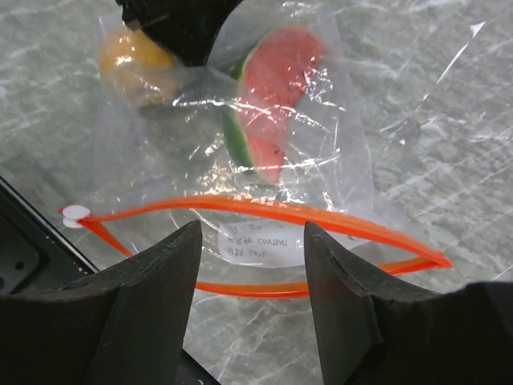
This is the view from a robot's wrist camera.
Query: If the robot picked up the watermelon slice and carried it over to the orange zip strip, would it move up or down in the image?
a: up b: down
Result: b
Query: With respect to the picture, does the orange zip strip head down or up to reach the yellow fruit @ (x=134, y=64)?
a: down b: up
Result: b
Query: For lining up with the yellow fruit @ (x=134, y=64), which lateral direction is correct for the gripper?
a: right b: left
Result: b
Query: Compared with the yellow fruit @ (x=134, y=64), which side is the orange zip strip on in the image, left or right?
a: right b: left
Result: a
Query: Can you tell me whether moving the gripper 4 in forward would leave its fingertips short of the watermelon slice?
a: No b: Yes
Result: b
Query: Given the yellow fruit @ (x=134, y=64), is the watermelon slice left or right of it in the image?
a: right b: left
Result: a
